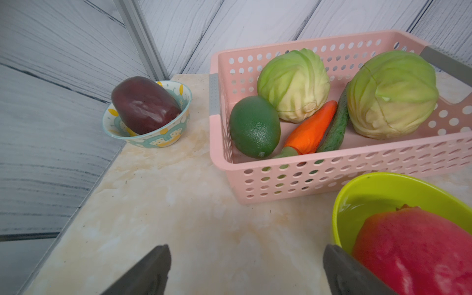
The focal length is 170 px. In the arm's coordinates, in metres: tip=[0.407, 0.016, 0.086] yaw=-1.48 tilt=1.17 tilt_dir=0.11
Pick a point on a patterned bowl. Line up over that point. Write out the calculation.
Patterned bowl: at (153, 139)
Where the gripper would land: (244, 267)
Error right in the picture ~ -0.108 m
Error up in the picture ~ 0.120 m
Picture right, in the arm's axes = (cos(yaw), sin(yaw)) = (cos(-1.48), sin(-1.48)) = (0.091, -0.996)
Picture up, in the arm's axes = (-sin(yaw), cos(yaw)) = (0.996, 0.091)
Move = error right * picture right + error up * picture up = -0.108 * (0.091, -0.996) + 0.120 * (0.996, 0.091) = (0.110, 0.118) m
Target = tip + move = (0.407, 0.016) + (0.110, 0.118) = (0.517, 0.134) m
Length of the move = sqrt(0.110**2 + 0.118**2) = 0.161 m
Lined up to begin with (within 0.02 m)? 0.161 >= 0.02, so no
